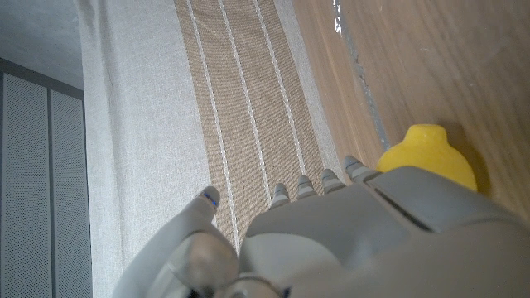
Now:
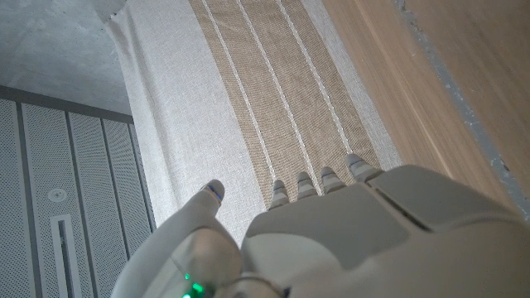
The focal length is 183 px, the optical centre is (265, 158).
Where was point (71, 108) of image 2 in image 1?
[9, 70]
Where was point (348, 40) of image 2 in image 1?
[317, 72]
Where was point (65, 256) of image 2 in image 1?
out of view
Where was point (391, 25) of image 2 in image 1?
[347, 71]
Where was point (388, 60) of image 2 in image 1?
[344, 102]
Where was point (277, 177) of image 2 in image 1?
[234, 190]
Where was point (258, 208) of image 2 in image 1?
hidden
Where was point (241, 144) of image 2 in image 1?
[201, 150]
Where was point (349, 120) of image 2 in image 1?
[308, 147]
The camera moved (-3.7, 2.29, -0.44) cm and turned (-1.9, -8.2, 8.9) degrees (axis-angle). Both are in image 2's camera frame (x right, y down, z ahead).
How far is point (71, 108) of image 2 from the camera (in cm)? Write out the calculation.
Same point in image 1: (9, 70)
Lens distortion: small, but non-square pixels can throw off triangulation
Depth by eye ≈ 112.1 cm
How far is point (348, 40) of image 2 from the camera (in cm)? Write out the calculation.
Same point in image 1: (317, 72)
Lens distortion: small, but non-square pixels can throw off triangulation
Depth by eye ≈ 44.1 cm
